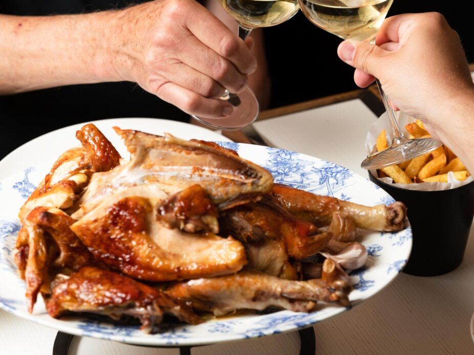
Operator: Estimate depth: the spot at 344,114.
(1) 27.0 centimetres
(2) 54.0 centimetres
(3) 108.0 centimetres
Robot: 3
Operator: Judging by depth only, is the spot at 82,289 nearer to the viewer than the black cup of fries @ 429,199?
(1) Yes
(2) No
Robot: 1
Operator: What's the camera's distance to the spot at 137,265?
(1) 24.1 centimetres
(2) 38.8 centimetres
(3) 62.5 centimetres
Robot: 3
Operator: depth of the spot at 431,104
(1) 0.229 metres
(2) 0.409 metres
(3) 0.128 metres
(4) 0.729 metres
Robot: 4
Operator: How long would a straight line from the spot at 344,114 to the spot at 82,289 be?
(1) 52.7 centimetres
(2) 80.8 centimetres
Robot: 1
